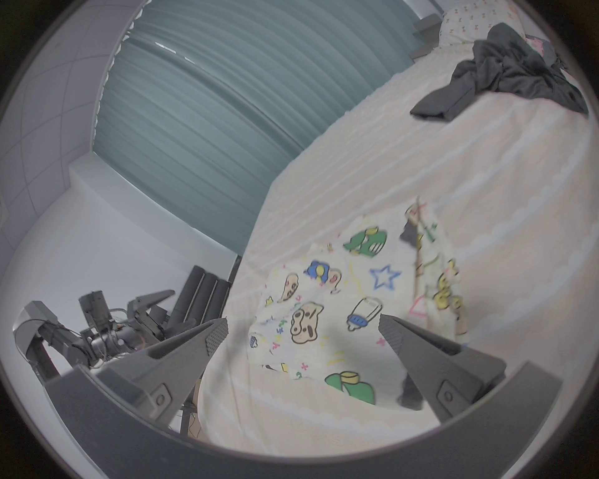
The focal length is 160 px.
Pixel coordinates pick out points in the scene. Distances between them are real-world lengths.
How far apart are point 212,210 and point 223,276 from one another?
0.85 metres

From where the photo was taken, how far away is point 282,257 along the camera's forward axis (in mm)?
417

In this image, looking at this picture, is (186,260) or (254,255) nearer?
(254,255)

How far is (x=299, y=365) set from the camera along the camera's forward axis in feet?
0.45

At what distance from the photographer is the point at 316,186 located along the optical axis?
51.2 cm

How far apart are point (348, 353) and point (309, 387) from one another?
0.10m

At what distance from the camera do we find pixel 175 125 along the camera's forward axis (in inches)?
43.60

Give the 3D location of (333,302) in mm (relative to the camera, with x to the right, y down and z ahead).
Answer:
(36, 67, 165)

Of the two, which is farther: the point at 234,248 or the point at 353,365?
the point at 234,248

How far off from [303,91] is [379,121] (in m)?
0.96

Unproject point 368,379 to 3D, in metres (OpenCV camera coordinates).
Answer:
(0.052, 0.104, 0.091)

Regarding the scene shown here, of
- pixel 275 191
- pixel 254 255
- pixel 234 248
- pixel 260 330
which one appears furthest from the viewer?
pixel 234 248

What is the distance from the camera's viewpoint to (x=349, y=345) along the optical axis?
0.396ft

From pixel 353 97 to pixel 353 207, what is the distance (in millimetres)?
1301

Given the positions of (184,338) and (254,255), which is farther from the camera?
(254,255)

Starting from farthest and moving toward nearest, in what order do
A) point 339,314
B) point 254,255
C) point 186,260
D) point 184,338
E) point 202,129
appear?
1. point 186,260
2. point 202,129
3. point 254,255
4. point 339,314
5. point 184,338

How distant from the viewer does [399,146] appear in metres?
0.29

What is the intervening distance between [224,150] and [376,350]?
68.54 inches

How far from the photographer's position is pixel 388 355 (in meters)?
0.10

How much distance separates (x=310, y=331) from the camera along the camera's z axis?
0.16m

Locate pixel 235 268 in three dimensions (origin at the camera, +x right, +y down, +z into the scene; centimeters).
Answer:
(-91.6, 40.0, 218.9)

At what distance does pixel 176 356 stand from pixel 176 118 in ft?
6.34

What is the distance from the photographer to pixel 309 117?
1.12 m
